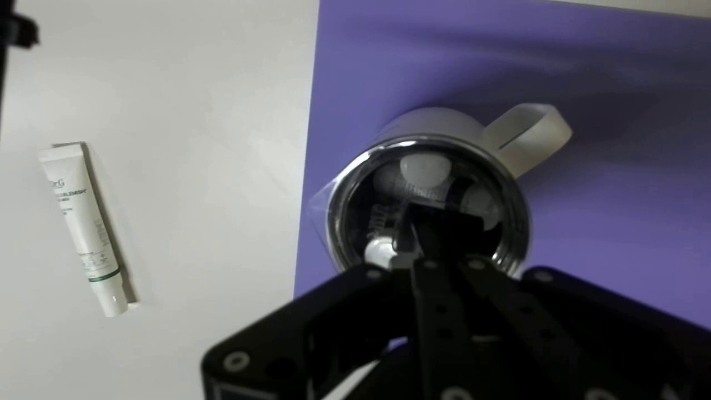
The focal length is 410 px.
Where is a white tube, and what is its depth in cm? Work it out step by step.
Pixel: (84, 228)
Endpoints: (58, 147), (110, 316)
Size in pixels = sqrt((110 - 58)^2 + (316 - 147)^2) = 177 px
Real size: about 14.2 cm
Depth = focal length * real size / size in pixels = 410 * 14.2 / 177 = 32.9 cm
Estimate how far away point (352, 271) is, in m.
0.122
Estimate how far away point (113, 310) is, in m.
0.340
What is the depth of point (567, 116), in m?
0.235
